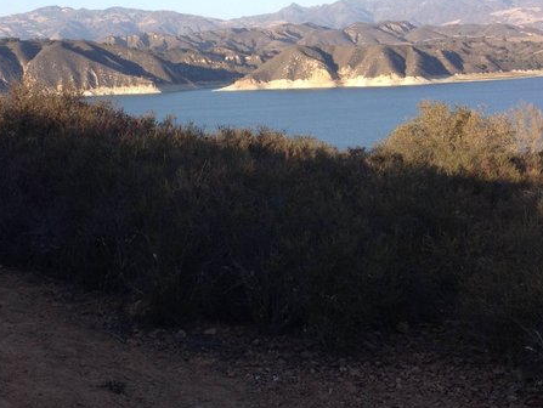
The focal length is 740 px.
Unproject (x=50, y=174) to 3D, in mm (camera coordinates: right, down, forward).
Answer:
(-2764, -367, 9057)

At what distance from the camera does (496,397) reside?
5304 mm

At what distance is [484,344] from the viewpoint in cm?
595

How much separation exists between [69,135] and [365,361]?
6047 mm

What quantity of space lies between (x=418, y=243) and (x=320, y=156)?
5402mm

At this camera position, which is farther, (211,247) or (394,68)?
(394,68)

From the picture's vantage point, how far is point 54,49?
54.1 metres

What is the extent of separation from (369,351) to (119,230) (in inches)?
111

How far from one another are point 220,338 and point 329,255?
3.84 ft

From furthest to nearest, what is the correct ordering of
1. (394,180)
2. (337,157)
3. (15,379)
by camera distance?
(337,157), (394,180), (15,379)

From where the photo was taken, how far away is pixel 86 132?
35.2 feet

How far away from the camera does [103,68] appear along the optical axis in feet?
161

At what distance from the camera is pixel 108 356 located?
584 centimetres

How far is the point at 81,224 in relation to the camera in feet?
25.4

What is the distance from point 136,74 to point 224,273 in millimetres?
52503

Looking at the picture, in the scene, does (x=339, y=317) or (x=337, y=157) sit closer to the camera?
(x=339, y=317)

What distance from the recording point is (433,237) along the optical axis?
776 cm

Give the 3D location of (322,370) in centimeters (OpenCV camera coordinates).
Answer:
(38, 126, 579)

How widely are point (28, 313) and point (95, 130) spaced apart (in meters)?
4.95

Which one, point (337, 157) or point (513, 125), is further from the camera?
point (513, 125)

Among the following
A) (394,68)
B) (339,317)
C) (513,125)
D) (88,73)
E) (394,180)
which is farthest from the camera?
(394,68)

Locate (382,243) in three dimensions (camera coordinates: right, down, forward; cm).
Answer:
(100, 35, 694)

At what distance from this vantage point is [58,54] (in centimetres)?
5100
